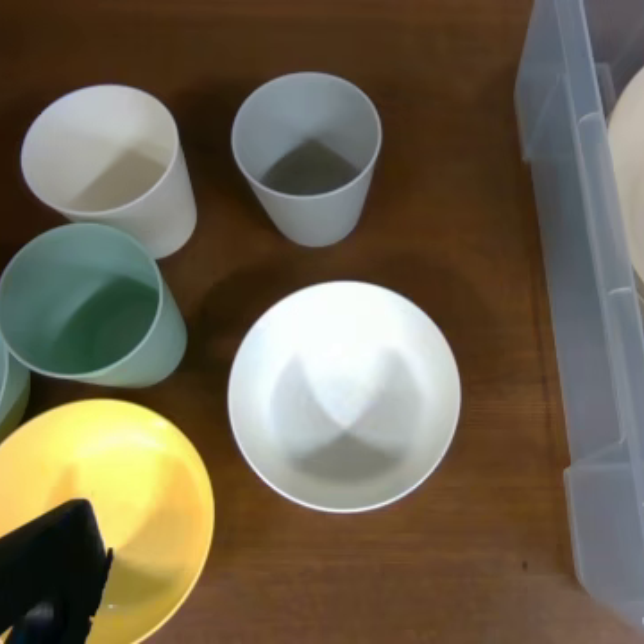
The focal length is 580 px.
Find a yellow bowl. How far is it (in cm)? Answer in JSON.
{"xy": [101, 449], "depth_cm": 32.4}
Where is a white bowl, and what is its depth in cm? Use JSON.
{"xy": [342, 376], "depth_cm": 34.8}
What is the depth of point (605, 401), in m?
0.255
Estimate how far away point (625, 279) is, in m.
0.230
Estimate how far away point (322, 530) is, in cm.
32.3
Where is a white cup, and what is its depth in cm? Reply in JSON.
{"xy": [104, 161], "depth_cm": 34.1}
